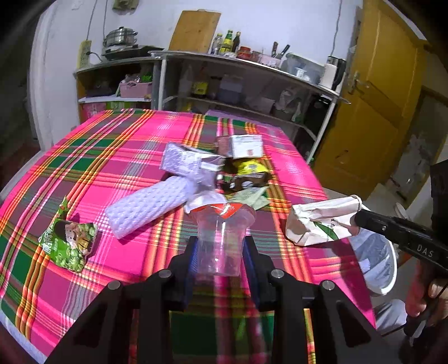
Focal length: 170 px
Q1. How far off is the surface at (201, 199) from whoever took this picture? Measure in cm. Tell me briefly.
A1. In this image, the depth of the surface at (201, 199) is roughly 20.2 cm.

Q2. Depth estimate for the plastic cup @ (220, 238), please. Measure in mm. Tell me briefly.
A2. The range from the camera to the plastic cup @ (220, 238) is 102 mm.

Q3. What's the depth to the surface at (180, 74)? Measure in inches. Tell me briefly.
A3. The surface at (180, 74) sits 38.4 in from the camera.

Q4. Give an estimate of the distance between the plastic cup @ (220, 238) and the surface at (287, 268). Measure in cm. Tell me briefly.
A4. The straight-line distance between the plastic cup @ (220, 238) and the surface at (287, 268) is 10.3 cm.

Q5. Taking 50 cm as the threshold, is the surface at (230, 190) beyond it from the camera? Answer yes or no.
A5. No.

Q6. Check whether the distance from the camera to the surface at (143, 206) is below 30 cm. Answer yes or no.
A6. Yes.

